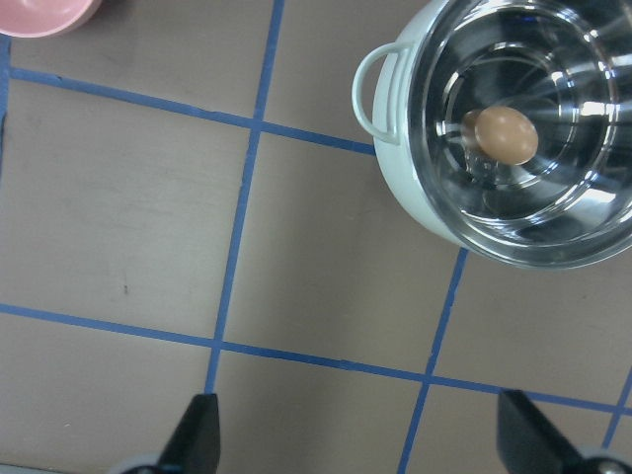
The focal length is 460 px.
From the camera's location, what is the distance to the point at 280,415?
20.52 inches

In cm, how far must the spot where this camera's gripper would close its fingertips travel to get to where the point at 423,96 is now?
24.3

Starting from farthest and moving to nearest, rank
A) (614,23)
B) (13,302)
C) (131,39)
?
(13,302) > (131,39) > (614,23)

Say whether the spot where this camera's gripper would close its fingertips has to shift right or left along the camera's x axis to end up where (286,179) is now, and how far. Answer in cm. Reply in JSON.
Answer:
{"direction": "left", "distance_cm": 4.6}

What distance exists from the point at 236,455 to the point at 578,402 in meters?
0.41

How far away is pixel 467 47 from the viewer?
406mm

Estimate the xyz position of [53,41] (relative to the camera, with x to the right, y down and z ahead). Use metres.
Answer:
(-0.249, -0.181, 0.424)

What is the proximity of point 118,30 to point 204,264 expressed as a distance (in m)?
0.24

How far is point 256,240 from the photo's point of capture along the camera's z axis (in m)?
0.48

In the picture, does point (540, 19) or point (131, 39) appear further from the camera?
point (131, 39)

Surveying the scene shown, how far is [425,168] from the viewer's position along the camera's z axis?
13.43 inches

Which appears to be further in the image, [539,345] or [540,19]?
[539,345]

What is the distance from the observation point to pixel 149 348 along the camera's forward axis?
1.622 feet

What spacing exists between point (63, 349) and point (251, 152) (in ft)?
0.96

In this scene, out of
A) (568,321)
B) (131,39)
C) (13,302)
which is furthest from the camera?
(568,321)

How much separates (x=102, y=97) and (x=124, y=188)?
88 millimetres

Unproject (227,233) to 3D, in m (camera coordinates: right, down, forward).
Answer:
(-0.096, -0.003, 0.473)

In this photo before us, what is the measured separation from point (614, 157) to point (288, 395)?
408mm

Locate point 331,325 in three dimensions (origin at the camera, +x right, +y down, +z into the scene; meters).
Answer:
(0.012, 0.098, 0.501)

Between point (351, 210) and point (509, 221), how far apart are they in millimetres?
153

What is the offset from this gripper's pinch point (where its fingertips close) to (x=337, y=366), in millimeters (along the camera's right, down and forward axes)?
(7, 88, 352)

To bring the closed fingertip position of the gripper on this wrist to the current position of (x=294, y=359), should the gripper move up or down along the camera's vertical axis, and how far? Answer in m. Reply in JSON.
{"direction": "down", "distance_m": 0.079}

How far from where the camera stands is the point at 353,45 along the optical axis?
442 millimetres

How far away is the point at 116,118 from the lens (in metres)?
0.44

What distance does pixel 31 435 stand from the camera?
0.51 m

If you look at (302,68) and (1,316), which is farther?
(1,316)

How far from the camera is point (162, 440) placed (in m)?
0.52
